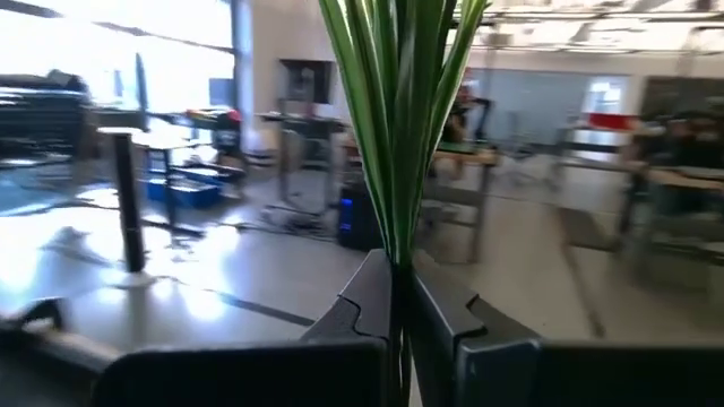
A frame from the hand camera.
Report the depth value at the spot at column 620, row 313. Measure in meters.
Around 2.38 m.

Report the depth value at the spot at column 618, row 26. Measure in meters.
Around 3.89 m.

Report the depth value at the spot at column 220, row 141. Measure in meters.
Around 4.07 m.

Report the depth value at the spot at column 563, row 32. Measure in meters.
Around 4.02 m.

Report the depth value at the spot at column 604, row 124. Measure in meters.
Around 3.95 m.

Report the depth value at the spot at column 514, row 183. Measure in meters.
Around 4.66 m.

